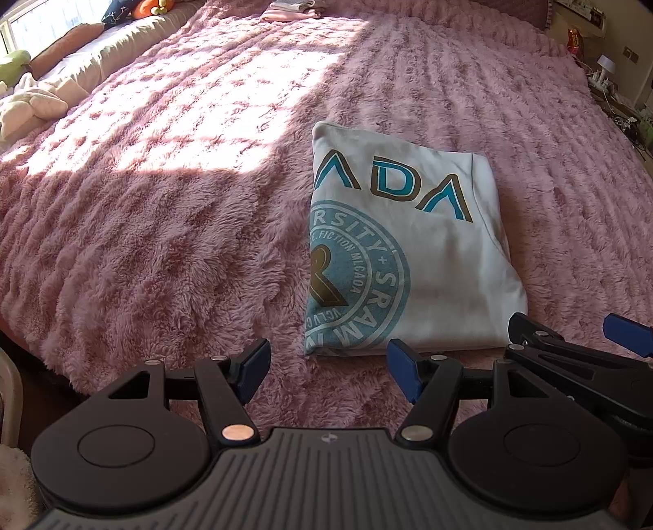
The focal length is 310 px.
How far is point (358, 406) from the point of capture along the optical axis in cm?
27.4

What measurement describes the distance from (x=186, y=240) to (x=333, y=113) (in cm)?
35.1

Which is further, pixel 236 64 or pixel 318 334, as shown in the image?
pixel 236 64

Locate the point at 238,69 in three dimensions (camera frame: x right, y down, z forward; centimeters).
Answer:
(-23.8, -52.9, 64.3)

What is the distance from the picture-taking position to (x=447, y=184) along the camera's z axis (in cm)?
38.8

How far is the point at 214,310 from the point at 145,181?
0.284 meters

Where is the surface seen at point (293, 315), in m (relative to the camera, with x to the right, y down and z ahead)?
(-0.039, 0.047, 0.324)

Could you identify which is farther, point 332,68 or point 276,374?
point 332,68

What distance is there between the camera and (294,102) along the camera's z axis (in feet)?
1.755

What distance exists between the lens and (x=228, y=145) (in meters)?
0.463

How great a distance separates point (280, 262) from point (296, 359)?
11.5cm

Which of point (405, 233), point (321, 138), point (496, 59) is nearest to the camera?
point (405, 233)

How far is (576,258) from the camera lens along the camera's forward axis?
0.356 m

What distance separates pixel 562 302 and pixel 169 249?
1.722 ft

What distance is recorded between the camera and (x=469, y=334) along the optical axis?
29.2 centimetres

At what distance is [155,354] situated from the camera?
0.287m

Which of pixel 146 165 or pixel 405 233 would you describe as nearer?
pixel 405 233

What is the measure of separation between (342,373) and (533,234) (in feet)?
1.129

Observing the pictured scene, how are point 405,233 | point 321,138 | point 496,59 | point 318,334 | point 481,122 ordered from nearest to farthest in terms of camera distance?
1. point 318,334
2. point 405,233
3. point 321,138
4. point 481,122
5. point 496,59

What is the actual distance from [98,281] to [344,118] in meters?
0.483

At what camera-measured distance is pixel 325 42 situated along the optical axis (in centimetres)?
78.3

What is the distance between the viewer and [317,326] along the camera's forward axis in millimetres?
285

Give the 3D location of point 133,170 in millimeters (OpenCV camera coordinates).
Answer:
(-355, -184, 446)
